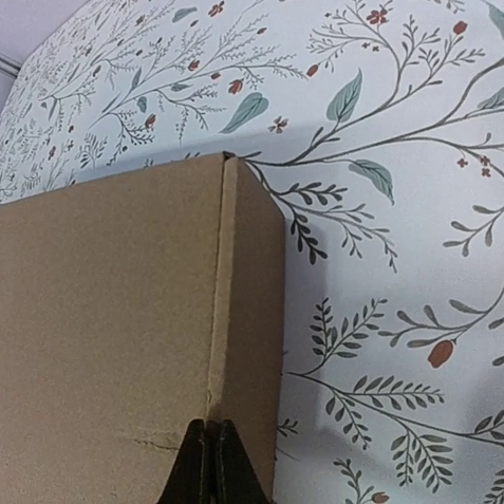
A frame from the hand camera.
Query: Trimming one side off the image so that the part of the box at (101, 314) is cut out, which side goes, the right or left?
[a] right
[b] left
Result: [b] left
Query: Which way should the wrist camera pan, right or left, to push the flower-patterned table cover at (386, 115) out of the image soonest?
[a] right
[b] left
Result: [b] left
